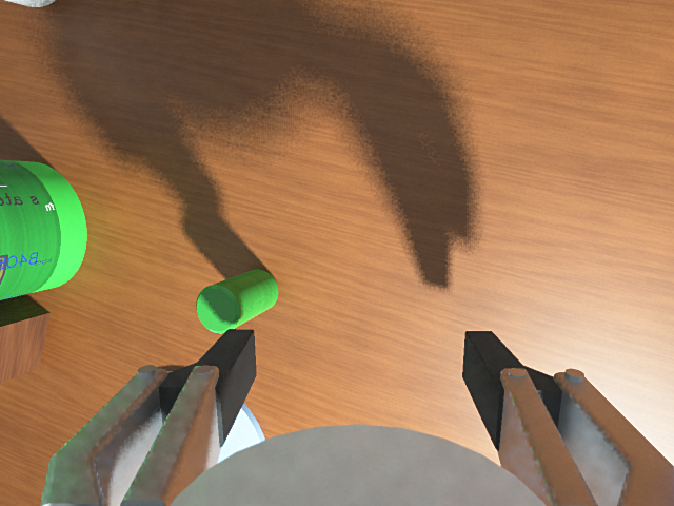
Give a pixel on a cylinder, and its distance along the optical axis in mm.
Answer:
[236, 300], 170 mm

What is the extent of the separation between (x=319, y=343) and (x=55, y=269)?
0.140m

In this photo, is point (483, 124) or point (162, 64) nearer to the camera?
point (483, 124)

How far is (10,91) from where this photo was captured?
23.8 cm

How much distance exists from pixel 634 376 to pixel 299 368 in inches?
5.46

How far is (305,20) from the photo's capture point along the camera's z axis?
0.601 feet

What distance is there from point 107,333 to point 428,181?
0.614 feet

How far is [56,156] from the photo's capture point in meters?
0.234

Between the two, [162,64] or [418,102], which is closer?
[418,102]

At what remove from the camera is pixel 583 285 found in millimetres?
164

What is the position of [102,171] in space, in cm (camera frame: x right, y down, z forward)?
(-11.9, -4.1, 22.6)

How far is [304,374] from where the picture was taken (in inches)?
8.13

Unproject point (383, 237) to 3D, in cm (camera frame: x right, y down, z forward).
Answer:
(2.0, -0.6, 18.5)

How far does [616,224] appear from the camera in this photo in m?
0.157

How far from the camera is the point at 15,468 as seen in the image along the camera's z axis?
27.9 centimetres

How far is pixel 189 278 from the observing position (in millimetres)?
219

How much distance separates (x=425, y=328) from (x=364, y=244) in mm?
45
